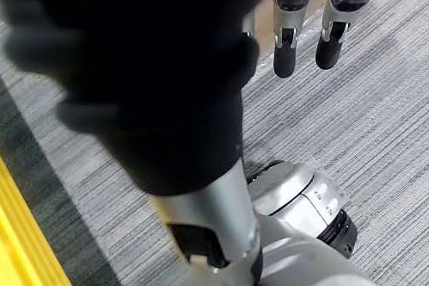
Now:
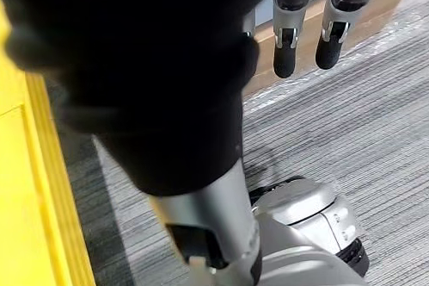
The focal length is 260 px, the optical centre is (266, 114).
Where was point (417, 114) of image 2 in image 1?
[375, 77]
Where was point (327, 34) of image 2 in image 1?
on the gripper
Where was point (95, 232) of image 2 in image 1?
[79, 264]
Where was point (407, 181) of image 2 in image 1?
[378, 142]
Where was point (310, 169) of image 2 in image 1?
[286, 151]
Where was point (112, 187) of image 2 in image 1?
[87, 215]
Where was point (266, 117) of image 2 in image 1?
hidden
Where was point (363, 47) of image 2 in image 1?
[312, 23]
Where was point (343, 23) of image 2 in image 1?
on the gripper
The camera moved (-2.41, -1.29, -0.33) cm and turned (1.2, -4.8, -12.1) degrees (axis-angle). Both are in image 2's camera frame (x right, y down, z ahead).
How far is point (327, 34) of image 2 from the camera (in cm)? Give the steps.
Match in image 1: it moves with the camera, so can't triangulate
Depth by eye ≈ 15.3 cm
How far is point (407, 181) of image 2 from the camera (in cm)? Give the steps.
Match in image 1: (378, 142)
Lens distortion: small
Without the rotation = (378, 142) rotated by (-1.2, 4.8, 12.1) degrees = (396, 175)
Parallax in x = 396 − 407 = -11 px
Pixels from centre = 396 − 266 = 130 px
Depth = (focal length × move right − pixels from centre × move ahead) ÷ parallax = (260 × (-2.41) − 130 × (-0.33)) ÷ (-11) = (-626.6 − (-42.9)) ÷ (-11) = -583.7 ÷ (-11) = 53.1 cm
